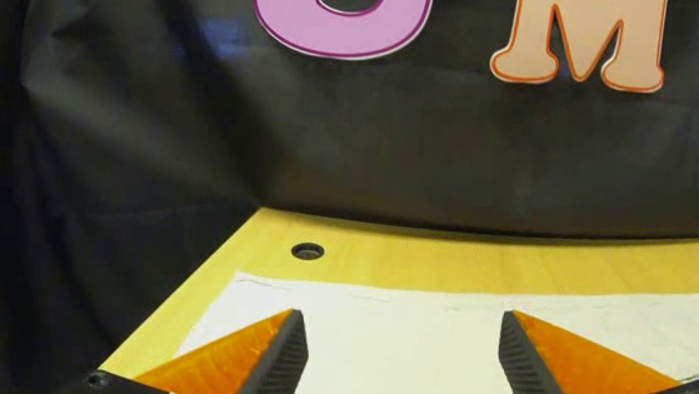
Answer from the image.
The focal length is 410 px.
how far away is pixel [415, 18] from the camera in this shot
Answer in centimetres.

47.5

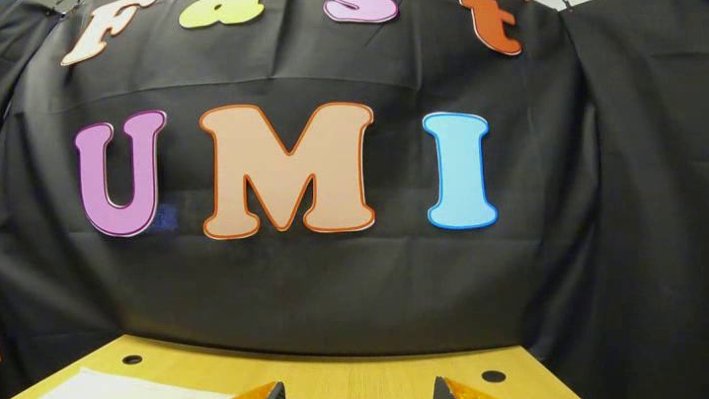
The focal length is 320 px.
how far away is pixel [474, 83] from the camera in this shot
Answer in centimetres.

68.8

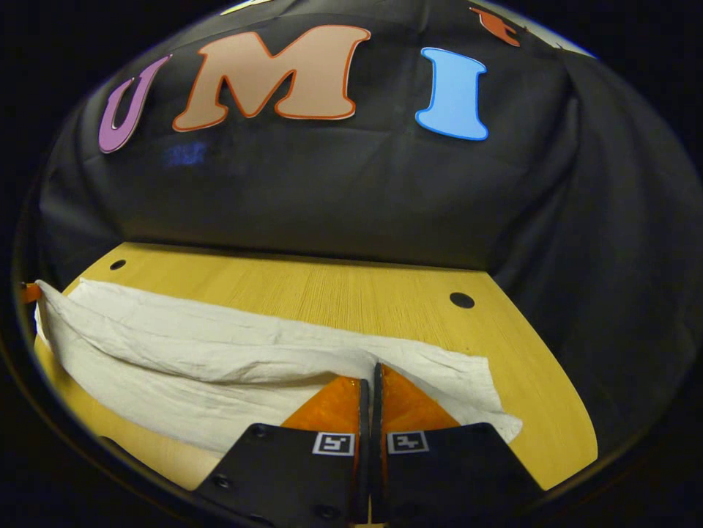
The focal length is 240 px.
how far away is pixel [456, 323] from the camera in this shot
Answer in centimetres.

38.0

